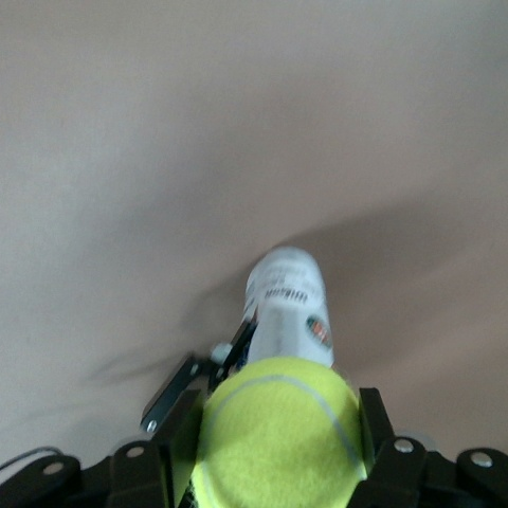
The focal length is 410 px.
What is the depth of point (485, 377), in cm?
49.6
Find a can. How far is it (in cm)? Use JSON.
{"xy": [289, 307], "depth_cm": 29.6}
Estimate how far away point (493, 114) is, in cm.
34.3
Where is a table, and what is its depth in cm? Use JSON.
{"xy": [125, 159], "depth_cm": 36.4}
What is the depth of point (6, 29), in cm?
31.3
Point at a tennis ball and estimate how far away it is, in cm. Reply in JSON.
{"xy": [278, 434], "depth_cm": 12.1}
